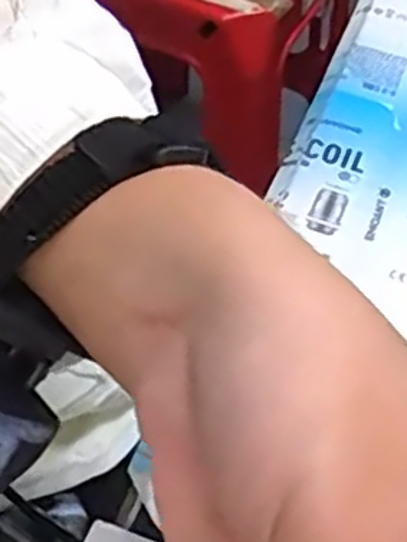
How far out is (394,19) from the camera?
0.397m

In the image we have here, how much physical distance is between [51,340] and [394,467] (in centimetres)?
10.0

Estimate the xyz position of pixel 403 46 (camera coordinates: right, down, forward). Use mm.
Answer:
(92, -104, 389)

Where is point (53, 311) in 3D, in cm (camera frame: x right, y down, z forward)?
(-3.4, 0.9, 20.4)

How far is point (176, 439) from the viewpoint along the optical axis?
0.163 m

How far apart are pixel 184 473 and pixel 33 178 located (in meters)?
0.082

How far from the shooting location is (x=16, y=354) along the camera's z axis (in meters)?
0.201

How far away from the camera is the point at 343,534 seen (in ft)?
0.407

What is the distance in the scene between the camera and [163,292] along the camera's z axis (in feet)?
0.567

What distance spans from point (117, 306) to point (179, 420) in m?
0.032

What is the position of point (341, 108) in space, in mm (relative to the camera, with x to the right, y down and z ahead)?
(59, -69, 361)

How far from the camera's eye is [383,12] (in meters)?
0.399

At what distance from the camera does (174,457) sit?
16.3 centimetres

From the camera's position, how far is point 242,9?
904mm

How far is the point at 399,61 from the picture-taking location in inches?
15.04
